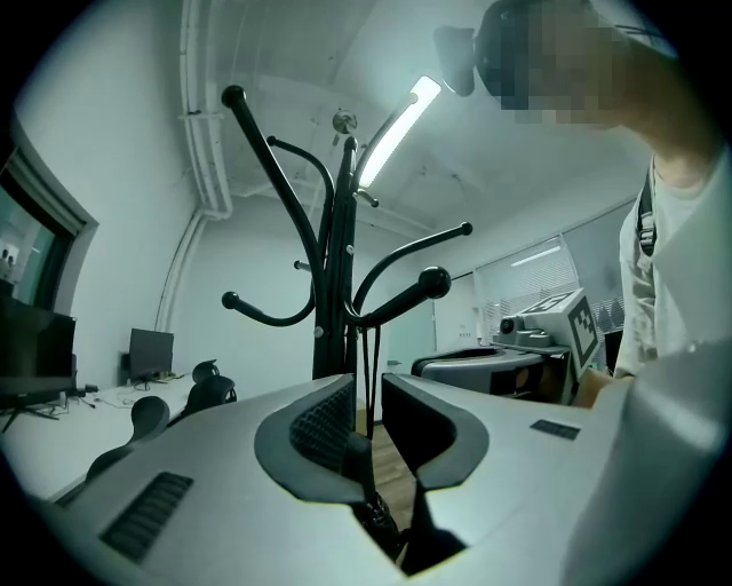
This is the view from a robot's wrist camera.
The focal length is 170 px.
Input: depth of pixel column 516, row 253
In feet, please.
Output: roughly 6.3 ft
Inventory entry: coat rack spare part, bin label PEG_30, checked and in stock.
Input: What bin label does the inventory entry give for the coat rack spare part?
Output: PEG_30
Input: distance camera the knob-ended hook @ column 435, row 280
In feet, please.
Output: roughly 0.3 ft
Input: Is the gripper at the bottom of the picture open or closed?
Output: The gripper is open, with a gap between its two jaws.
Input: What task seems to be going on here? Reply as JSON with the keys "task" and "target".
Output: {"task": "working at a coat rack with a hand-held gripper", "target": "black coat rack"}
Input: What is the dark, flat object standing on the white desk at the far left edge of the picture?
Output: a computer monitor
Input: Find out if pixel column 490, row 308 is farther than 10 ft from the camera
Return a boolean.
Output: false
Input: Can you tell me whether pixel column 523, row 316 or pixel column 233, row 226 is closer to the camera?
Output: pixel column 523, row 316
